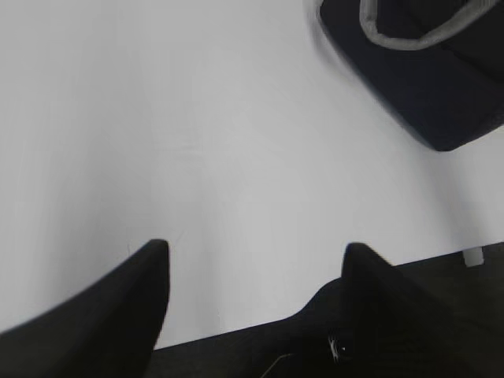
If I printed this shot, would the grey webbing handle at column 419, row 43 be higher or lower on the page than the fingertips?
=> higher
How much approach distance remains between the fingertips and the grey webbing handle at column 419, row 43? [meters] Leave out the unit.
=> 0.277
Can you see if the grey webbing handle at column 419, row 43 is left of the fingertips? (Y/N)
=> N
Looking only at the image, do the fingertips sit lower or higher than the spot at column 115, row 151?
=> lower
